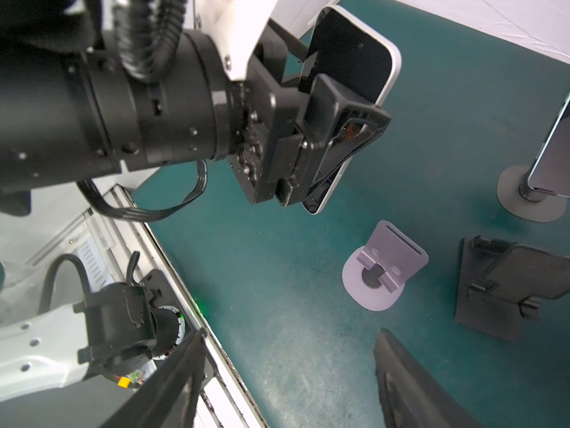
Give the depth of the spot at pixel x=364, y=134 relative to the camera. Report lengths in cm. 15.8
Less than 5cm from the camera: is that where the spot at pixel x=187, y=155 is? True or false? False
What depth does the camera see the spot at pixel x=176, y=222 at, in cm? 46.3
Could you tell me how far apart the spot at pixel x=456, y=126 and the spot at pixel x=176, y=222 really are, in cm? 52.8
